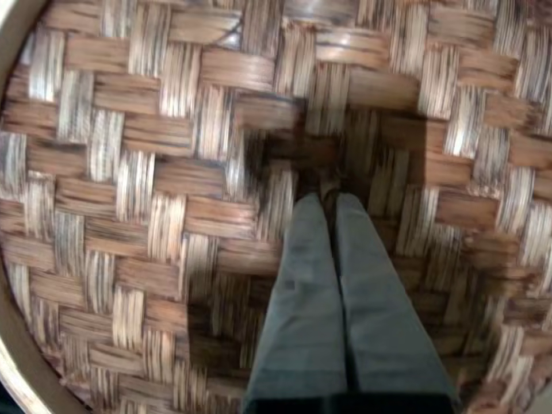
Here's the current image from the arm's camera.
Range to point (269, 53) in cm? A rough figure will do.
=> 14
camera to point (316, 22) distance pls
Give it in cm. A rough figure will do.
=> 13
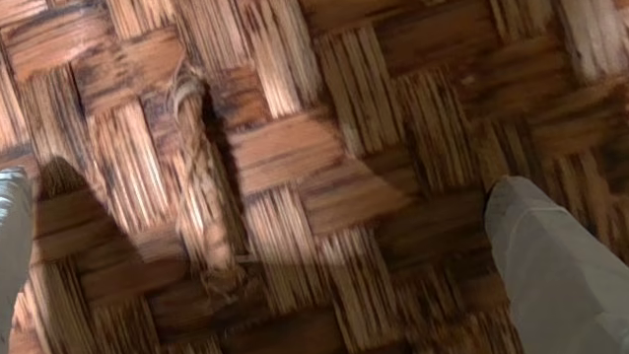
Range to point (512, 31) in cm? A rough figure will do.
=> 14
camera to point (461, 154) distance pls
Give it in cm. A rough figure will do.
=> 14
